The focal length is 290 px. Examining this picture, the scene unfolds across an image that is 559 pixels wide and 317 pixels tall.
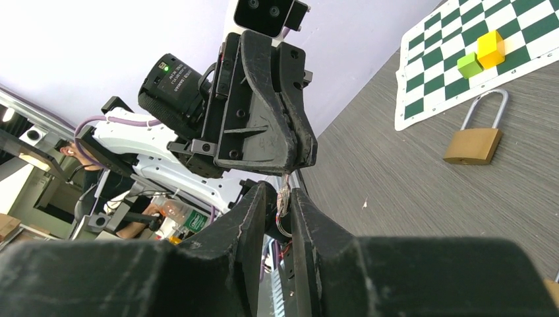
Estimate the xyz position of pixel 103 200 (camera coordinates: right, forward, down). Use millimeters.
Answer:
(-460, 731, 105)

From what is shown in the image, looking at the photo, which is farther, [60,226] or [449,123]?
[60,226]

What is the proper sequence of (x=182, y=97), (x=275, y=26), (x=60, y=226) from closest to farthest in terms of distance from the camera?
(x=275, y=26) < (x=182, y=97) < (x=60, y=226)

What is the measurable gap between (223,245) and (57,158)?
0.906 meters

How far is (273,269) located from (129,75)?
57.8 cm

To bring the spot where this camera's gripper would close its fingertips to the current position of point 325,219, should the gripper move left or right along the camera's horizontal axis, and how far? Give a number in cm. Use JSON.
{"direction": "right", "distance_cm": 1.8}

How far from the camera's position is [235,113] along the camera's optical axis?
0.670 feet

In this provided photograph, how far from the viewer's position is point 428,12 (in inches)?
27.48

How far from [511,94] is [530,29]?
115 mm

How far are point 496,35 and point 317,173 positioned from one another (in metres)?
0.398

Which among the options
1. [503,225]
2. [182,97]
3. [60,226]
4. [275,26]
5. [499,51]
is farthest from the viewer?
[60,226]

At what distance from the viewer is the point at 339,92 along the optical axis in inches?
30.45

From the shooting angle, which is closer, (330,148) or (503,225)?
(503,225)

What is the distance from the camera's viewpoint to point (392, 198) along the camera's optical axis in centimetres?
43.1

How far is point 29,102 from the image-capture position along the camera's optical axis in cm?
70.8

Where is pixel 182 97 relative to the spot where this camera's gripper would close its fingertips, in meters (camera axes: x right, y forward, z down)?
(-0.090, 0.117, -0.075)

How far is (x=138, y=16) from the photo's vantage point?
0.647 metres

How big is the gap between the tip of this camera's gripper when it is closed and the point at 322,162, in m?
0.525

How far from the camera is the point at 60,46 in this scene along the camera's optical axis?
2.167 ft

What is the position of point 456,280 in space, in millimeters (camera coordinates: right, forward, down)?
(19, 31, 13)

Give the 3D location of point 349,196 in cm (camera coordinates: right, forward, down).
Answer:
(12.4, 51.6, 6.7)

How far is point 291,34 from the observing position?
2.284ft

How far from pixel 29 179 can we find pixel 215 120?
15.238 feet

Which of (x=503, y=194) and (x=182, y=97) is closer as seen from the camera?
(x=182, y=97)

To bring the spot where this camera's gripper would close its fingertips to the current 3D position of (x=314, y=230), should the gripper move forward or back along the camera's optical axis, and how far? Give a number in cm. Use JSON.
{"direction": "back", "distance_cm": 6.4}

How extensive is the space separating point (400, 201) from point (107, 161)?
47.6 cm

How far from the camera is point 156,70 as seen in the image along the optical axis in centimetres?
26.0
